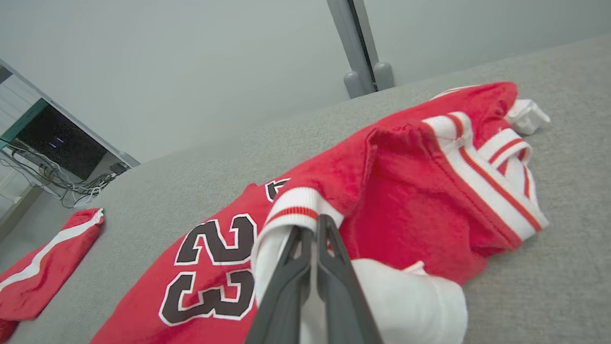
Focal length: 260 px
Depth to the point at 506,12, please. 48.8 cm
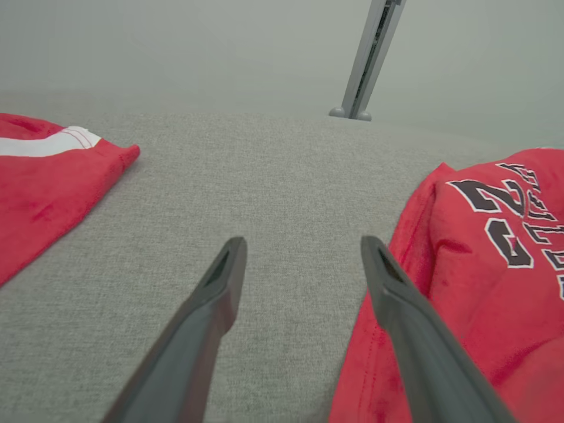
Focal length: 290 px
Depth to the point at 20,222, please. 18.6 cm
